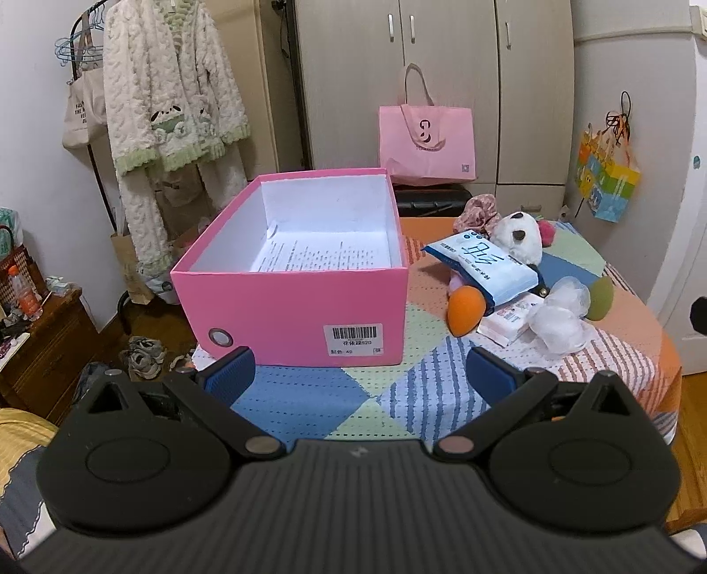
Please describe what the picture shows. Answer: A black two-fingered gripper faces a patchwork-covered surface holding an open pink box and a cluster of small items, with clothes, bags and pale wardrobes behind.
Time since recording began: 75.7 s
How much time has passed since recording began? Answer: 75.7 seconds have passed since recording began.
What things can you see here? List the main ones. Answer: Box, plush toy, packets, orange egg-shaped item, bags, hanging clothes, wardrobe
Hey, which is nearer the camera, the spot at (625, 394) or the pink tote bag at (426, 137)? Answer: The spot at (625, 394).
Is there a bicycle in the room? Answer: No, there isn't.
